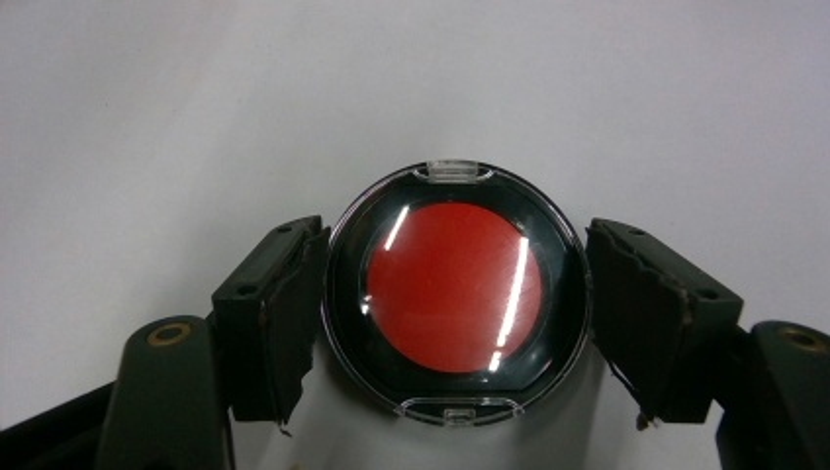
> Would you say the red disc is wider than 1.5 centimetres? Yes or no?
Yes.
> Where along the depth axis is the red disc, counting from the camera?
I'd say 8.6 centimetres.
